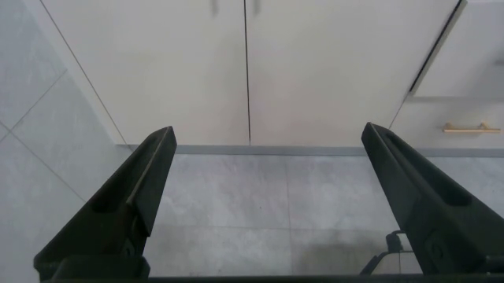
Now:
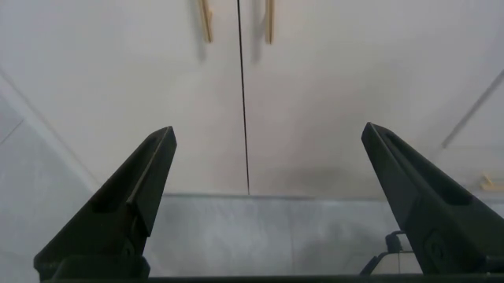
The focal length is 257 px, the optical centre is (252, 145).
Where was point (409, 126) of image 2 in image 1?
[379, 71]
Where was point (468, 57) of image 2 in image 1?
[416, 6]
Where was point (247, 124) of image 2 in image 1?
[248, 71]
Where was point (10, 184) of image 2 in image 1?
[57, 121]
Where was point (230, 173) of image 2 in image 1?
[234, 121]
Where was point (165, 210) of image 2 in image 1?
[177, 165]
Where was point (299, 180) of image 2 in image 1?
[292, 128]
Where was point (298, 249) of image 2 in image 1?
[292, 192]
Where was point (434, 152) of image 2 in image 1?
[402, 96]
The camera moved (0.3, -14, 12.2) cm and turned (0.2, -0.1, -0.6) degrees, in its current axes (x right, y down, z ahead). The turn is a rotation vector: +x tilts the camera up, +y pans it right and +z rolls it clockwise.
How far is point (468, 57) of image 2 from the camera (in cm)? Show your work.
In image 1: (416, 6)
Lens distortion: small
Corrected for the turn = (416, 6) rotated by (-0.2, 0.1, 0.6) degrees = (418, 9)
Shift in x = 418 − 468 = -50 px
Pixels from centre = 418 − 252 = 166 px
Depth = (focal length × move right − pixels from centre × move ahead) ÷ shift = (257 × 0.3 − 166 × 12.2) ÷ (-50) = (77.1 − 2025.2) ÷ (-50) = -1948.1 ÷ (-50) = 39.0 cm
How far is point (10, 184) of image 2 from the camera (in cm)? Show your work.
In image 1: (57, 121)
Lens distortion: too large to triangulate
Depth ≈ 49.4 cm
